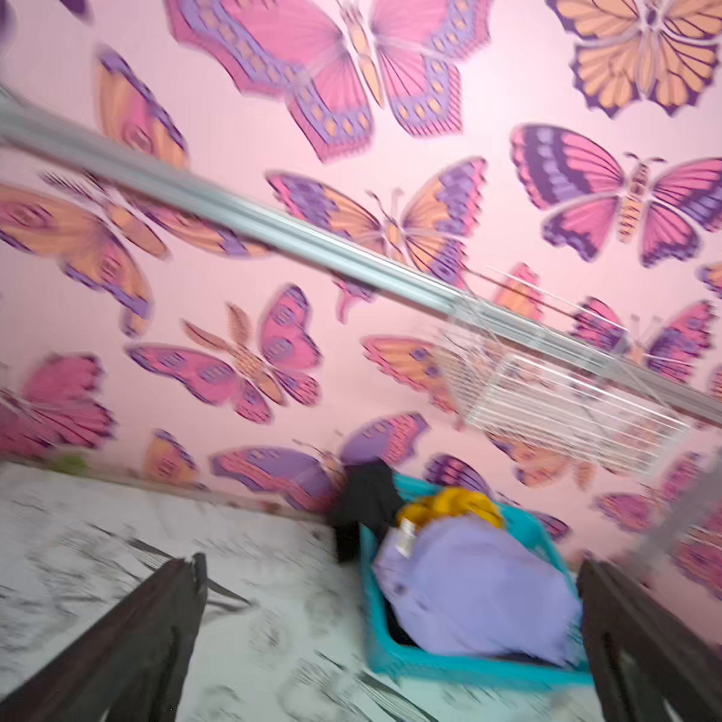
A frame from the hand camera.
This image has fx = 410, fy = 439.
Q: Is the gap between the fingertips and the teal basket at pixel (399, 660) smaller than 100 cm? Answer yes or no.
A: Yes.
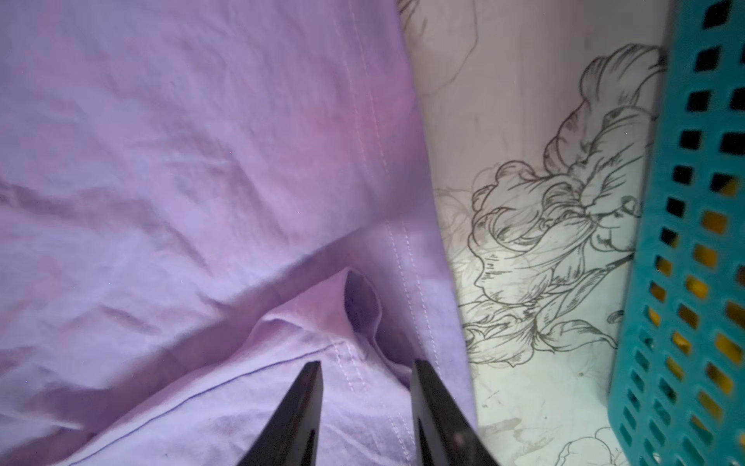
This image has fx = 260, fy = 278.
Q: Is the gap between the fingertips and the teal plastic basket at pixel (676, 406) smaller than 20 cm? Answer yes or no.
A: Yes.
